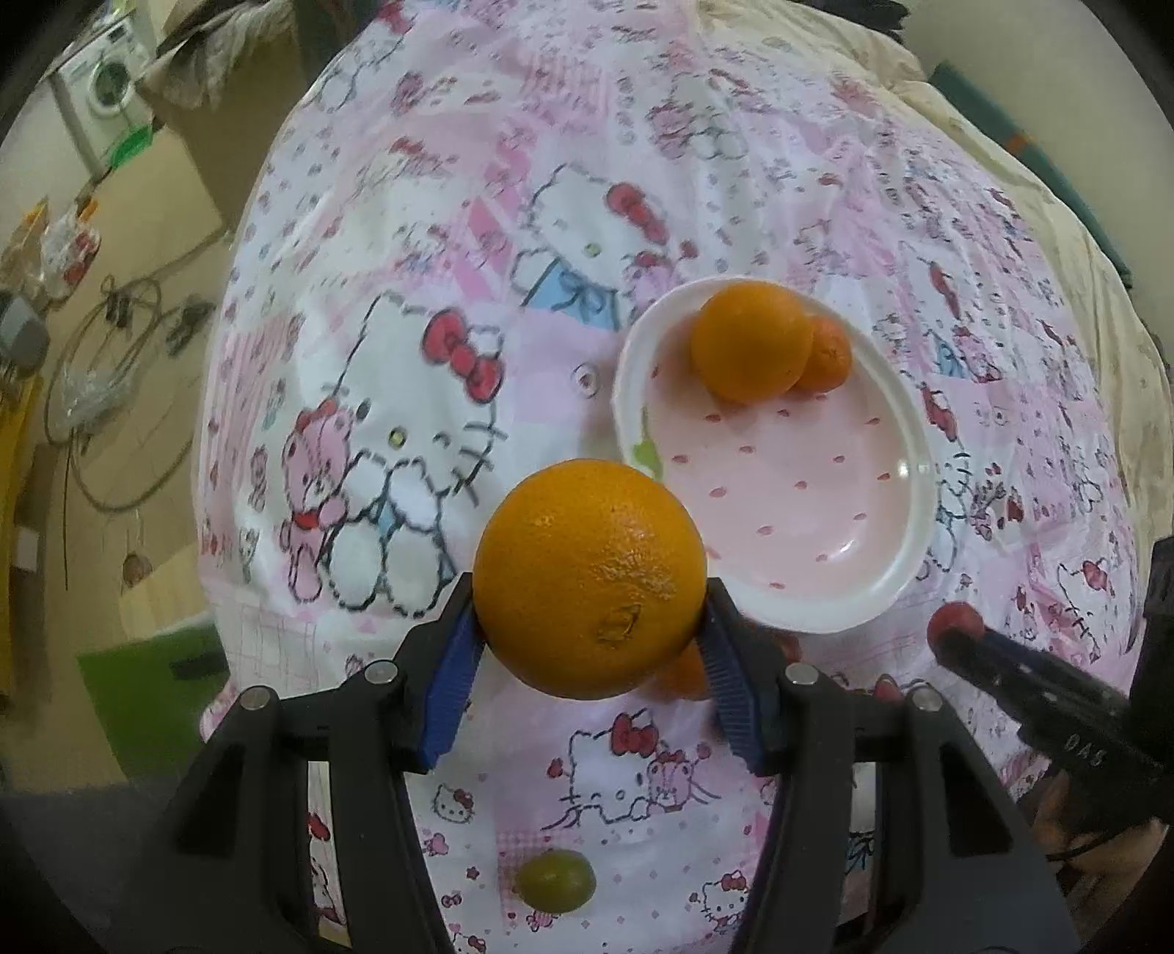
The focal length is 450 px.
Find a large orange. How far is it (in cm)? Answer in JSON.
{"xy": [588, 568], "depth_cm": 9.3}
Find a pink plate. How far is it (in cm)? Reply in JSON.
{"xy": [808, 498], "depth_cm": 22.4}
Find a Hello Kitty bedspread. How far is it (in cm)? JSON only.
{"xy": [495, 180], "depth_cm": 22.4}
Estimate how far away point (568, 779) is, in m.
0.15
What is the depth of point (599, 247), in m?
0.24
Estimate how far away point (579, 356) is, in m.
0.21
